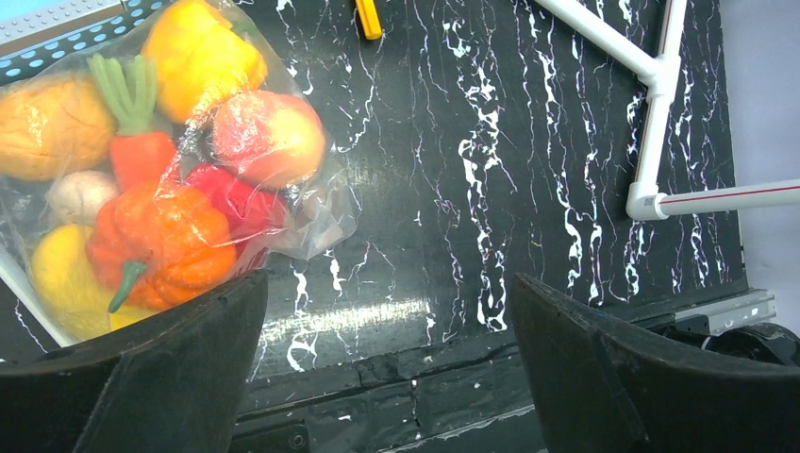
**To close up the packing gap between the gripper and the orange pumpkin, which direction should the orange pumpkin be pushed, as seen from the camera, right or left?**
right

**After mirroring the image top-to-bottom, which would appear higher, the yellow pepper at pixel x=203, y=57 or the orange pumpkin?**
the orange pumpkin

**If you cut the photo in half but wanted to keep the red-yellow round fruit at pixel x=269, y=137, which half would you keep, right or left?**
left

